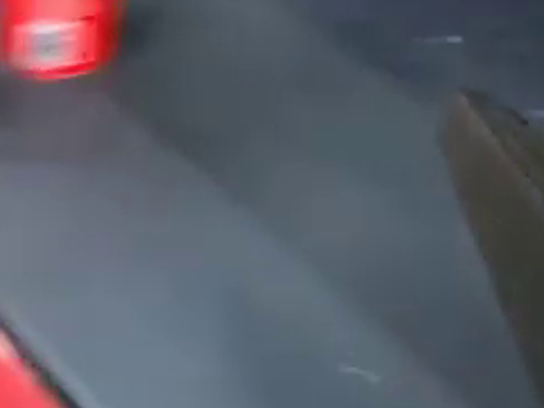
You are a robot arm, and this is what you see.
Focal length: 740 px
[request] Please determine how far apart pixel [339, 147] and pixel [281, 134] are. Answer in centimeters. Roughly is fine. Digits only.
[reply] 3
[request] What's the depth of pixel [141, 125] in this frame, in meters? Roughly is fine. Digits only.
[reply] 0.42
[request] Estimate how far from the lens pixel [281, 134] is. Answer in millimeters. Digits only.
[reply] 446
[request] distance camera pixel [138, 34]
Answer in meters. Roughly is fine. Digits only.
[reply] 0.46
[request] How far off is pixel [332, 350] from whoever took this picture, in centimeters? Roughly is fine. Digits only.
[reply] 37
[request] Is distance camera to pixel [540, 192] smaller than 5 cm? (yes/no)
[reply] no
